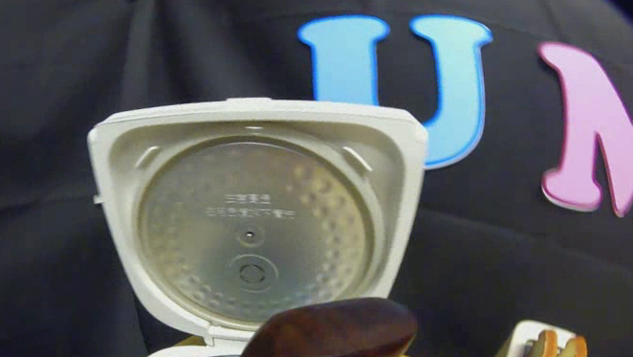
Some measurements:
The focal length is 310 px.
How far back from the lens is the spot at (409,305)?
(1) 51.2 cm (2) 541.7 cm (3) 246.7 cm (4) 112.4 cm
(1) 51.2 cm

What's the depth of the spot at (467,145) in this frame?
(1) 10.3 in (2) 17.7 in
(2) 17.7 in

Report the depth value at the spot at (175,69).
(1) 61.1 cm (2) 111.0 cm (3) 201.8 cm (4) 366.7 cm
(1) 61.1 cm

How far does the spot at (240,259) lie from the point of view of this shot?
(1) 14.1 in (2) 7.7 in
(2) 7.7 in

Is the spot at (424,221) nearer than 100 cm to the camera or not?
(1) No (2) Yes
(2) Yes

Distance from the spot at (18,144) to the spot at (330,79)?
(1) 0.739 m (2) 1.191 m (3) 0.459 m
(1) 0.739 m

